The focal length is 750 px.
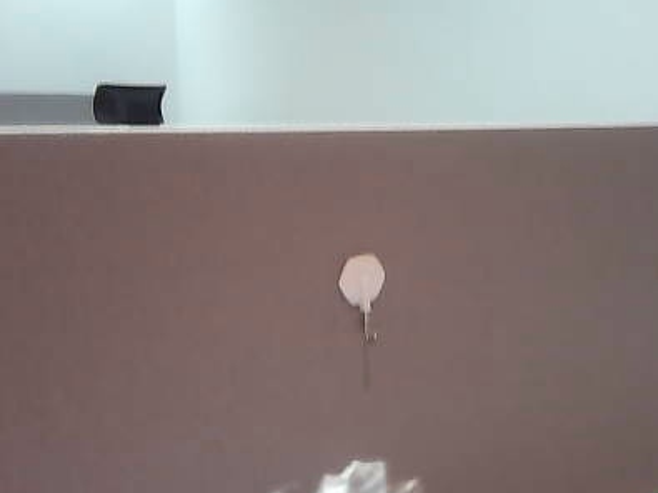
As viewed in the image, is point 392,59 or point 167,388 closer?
point 167,388

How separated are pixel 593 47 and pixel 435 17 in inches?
23.96

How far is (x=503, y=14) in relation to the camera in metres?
1.80

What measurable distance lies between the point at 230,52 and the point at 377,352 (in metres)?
3.18

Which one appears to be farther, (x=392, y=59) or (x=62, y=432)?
(x=392, y=59)

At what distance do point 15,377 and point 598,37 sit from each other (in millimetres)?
1437

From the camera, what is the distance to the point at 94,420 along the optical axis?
396 millimetres

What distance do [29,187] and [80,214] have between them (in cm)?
2.6

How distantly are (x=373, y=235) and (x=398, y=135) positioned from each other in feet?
0.20

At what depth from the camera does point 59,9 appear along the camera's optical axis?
3741 mm

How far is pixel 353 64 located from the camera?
2475mm

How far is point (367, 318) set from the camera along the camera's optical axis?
0.46 meters

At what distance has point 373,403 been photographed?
47.8 centimetres

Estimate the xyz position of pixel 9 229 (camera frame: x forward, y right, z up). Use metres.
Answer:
(0.359, -0.147, 0.008)

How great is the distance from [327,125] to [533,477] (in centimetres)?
31.7

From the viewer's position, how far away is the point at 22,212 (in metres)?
0.36

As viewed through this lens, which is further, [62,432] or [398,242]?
[398,242]

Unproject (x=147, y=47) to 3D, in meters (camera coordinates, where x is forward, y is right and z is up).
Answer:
(3.967, -0.933, 1.028)

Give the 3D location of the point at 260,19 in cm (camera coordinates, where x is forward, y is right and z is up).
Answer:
(315.0, -28.1, 94.2)

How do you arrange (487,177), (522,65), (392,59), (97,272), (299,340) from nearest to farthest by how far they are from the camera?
(97,272) → (299,340) → (487,177) → (522,65) → (392,59)

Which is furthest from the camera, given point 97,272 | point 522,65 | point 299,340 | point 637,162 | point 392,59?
point 392,59

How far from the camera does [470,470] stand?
530 millimetres

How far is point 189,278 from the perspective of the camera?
404 millimetres
